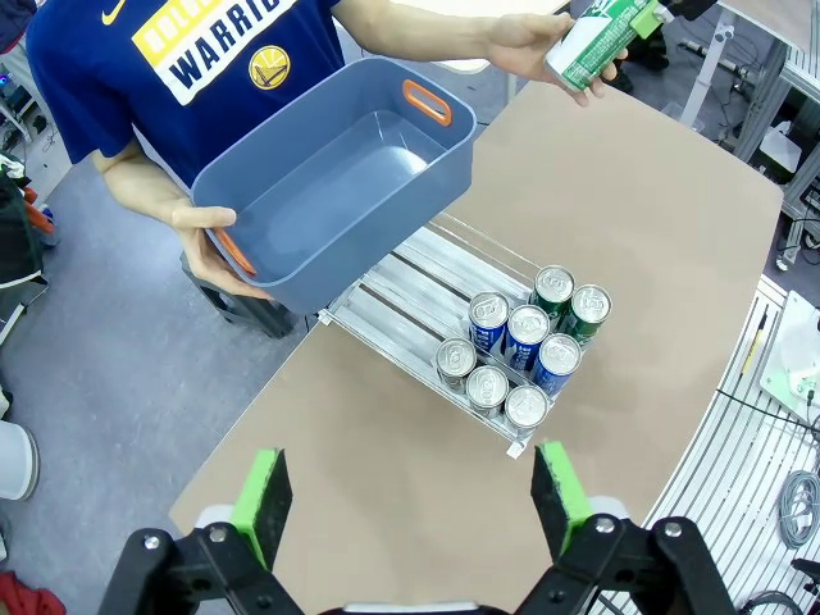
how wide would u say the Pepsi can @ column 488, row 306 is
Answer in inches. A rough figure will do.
2 inches
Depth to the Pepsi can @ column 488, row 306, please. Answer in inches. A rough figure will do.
22 inches
